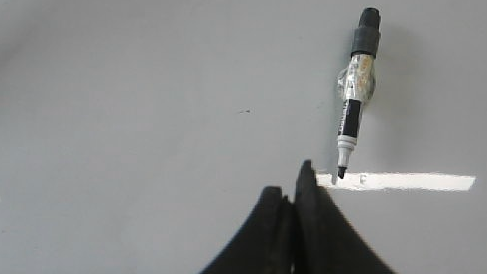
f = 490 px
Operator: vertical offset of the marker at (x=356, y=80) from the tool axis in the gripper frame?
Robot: 3.7 cm down
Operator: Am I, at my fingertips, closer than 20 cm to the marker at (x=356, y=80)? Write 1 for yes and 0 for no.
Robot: 0
